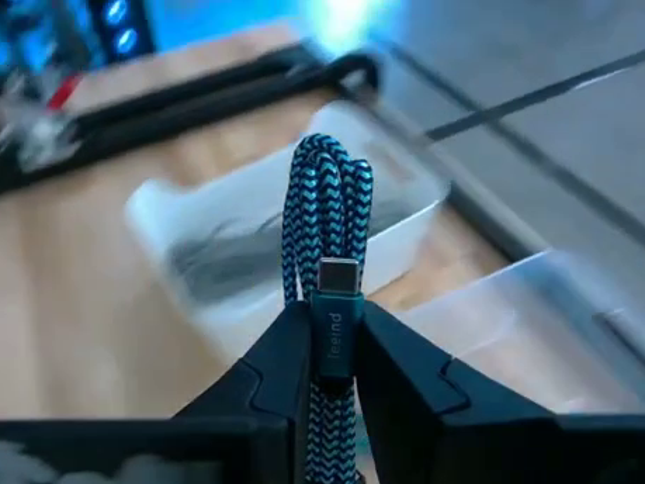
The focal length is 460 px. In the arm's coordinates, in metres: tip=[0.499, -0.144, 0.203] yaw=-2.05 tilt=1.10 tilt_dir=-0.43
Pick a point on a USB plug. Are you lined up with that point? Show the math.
USB plug: at (336, 280)
Going straight down, the gripper lands at: (341, 326)
Offset right in the picture ≈ 0.000 m
Offset up in the picture ≈ -0.001 m
Picture right, in the arm's axes = (cos(yaw), sin(yaw)) = (cos(-2.05), sin(-2.05)) = (-0.461, -0.887)
Picture up, in the arm's axes = (-sin(yaw), cos(yaw)) = (0.887, -0.461)
Move = offset right * picture right + offset up * picture up = 0.000 * (-0.461, -0.887) + (-0.001) * (0.887, -0.461) = (-0.001, 0.000) m
Target = tip + move = (0.499, -0.144) + (-0.001, 0.000) = (0.498, -0.144) m
Distance to move = sqrt((-0.001)^2 + 0.000^2) = 0.001 m
Lined up (within 0.02 m)? 0.001 < 0.02, so yes
